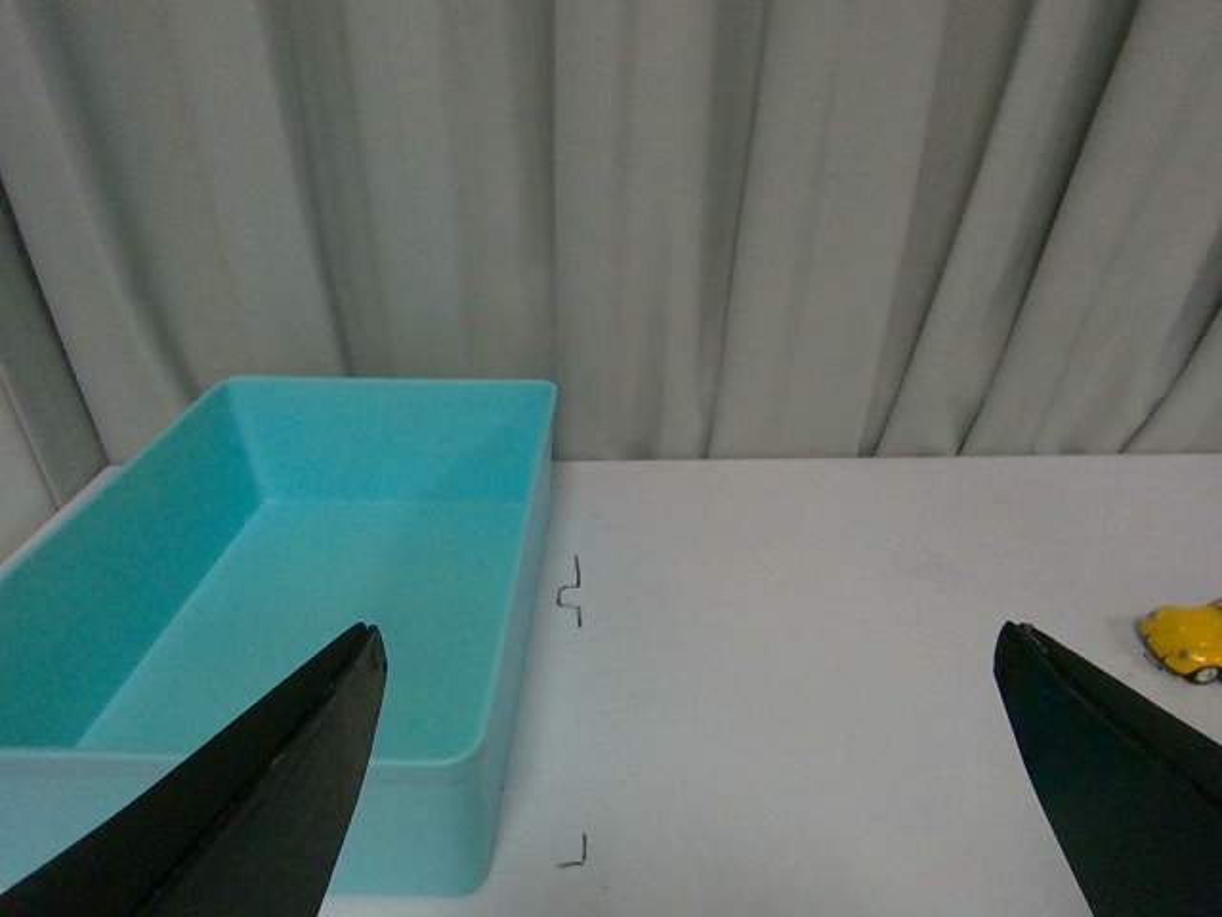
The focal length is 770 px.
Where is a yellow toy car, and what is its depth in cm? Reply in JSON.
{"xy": [1180, 639], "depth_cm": 42.6}
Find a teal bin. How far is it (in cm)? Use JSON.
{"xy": [298, 511], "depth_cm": 56.7}
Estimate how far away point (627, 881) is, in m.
0.33
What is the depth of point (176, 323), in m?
0.50
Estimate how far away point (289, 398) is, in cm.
51.8
